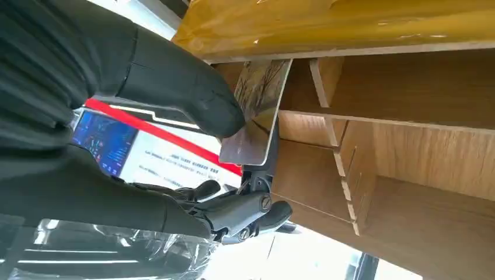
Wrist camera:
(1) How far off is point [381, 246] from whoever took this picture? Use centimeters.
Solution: The distance between the lens and point [381, 246] is 20.9 cm.
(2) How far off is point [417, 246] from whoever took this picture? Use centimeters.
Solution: The distance between the lens and point [417, 246] is 19.6 cm.
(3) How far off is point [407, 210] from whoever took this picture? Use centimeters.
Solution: The distance between the lens and point [407, 210] is 21.0 cm.
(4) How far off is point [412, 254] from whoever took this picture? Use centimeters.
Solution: The distance between the lens and point [412, 254] is 19.6 cm.
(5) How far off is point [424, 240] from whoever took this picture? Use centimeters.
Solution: The distance between the lens and point [424, 240] is 19.6 cm.
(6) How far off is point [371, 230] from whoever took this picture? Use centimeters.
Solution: The distance between the lens and point [371, 230] is 21.8 cm.
